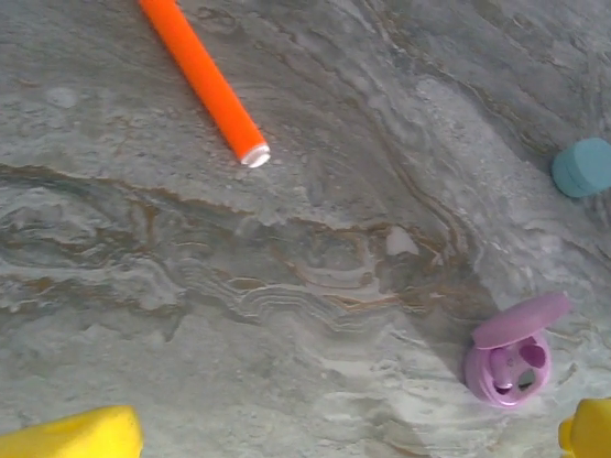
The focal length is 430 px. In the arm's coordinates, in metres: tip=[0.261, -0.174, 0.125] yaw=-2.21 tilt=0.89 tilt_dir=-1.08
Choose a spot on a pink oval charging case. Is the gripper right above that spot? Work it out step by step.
Pink oval charging case: pixel (508, 363)
Going straight down, the gripper lands at: (235, 421)
Error right in the picture ~ 0.139 m
Error up in the picture ~ 0.029 m
Picture right, in the arm's axes = (cos(yaw), sin(yaw)) = (cos(-2.21), sin(-2.21)) = (-0.597, -0.803)
Picture up, in the arm's axes = (-sin(yaw), cos(yaw)) = (0.803, -0.597)
Move = error right * picture right + error up * picture up = 0.139 * (-0.597, -0.803) + 0.029 * (0.803, -0.597) = (-0.060, -0.129) m
New position = tip + move = (0.261, -0.174) + (-0.060, -0.129) = (0.201, -0.303) m
Distance to move = sqrt((-0.060)**2 + (-0.129)**2) = 0.142 m
Lined up (within 0.02 m)? 0.142 >= 0.02, so no
